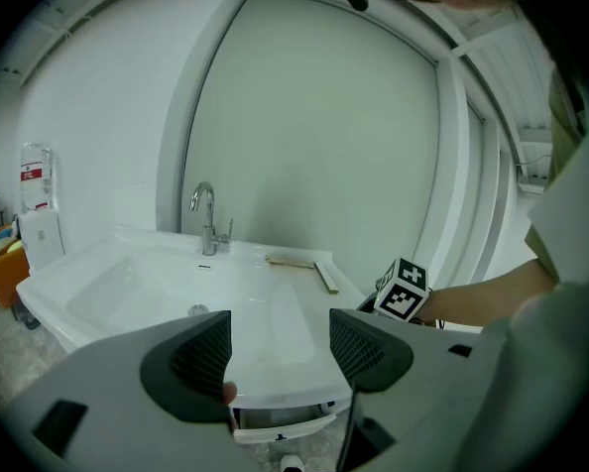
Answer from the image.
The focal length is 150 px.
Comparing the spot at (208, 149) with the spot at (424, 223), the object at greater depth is the spot at (424, 223).
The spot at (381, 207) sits 788 mm from the camera.
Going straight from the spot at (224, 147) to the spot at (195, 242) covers 426 mm.
